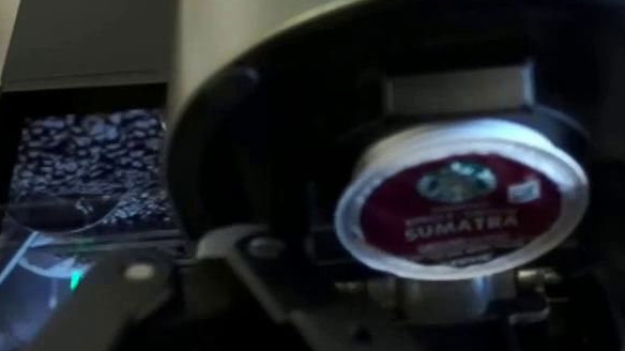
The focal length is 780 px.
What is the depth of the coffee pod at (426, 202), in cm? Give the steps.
Actual size ≈ 5.0 cm
Endpoints: (334, 210), (588, 189)
Size in pixels = sqrt((588 - 334)^2 + (210 - 189)^2) = 255 px
Distance = focal length * actual size / size in pixels = 780 * 5.0 / 255 = 15.3 cm
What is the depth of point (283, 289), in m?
0.111
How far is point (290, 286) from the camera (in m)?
0.112
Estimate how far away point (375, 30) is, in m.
0.129
